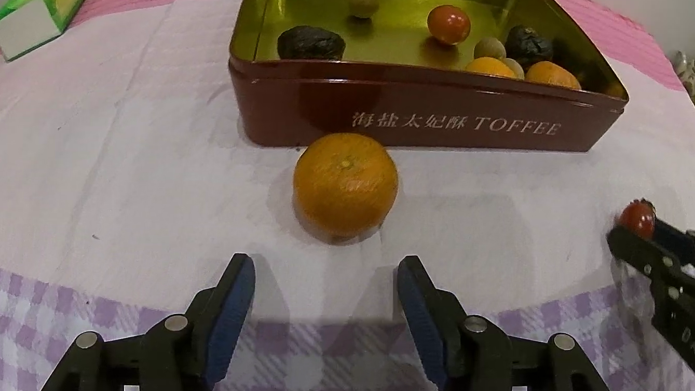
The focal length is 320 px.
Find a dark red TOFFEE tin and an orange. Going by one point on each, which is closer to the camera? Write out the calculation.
Dark red TOFFEE tin: at (426, 133), depth ≈ 14.6 cm
Orange: at (345, 185), depth ≈ 11.1 cm
Compare the depths: 11.1 < 14.6
Answer: orange
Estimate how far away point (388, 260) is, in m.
0.126
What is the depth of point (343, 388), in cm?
9.9
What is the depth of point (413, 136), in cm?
14.8
